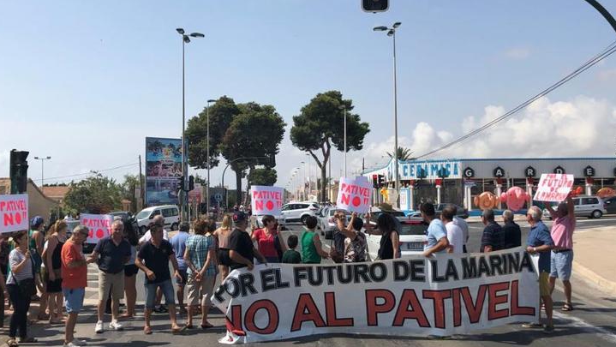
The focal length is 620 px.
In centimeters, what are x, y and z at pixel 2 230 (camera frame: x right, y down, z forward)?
(-466, 87, 925)

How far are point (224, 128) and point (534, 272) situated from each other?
223 feet

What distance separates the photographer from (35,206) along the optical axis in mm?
63210

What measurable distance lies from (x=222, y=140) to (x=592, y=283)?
62.4 meters

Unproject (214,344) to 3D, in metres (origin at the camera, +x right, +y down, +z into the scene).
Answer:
(-1.27, 2.31, 8.36)

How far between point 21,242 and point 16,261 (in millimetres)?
516

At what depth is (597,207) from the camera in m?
46.0

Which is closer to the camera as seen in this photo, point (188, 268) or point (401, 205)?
point (188, 268)

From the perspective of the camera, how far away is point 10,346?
27.8 ft

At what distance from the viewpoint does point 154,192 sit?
50.8 metres

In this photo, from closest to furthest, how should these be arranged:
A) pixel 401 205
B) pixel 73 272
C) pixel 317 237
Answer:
1. pixel 73 272
2. pixel 317 237
3. pixel 401 205

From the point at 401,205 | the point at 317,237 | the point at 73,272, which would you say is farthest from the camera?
the point at 401,205

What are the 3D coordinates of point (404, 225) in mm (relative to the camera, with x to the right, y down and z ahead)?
(2295, 1241, 14784)

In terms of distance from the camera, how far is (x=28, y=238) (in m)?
10.5

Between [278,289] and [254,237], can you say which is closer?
[278,289]

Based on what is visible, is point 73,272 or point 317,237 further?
point 317,237

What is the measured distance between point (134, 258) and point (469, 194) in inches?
1896

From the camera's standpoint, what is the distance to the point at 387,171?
219 feet

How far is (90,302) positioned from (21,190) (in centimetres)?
282

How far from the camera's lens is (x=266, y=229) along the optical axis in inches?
417

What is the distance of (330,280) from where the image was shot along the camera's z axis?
8747mm

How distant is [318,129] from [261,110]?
8.81 meters

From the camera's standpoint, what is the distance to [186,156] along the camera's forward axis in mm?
48358
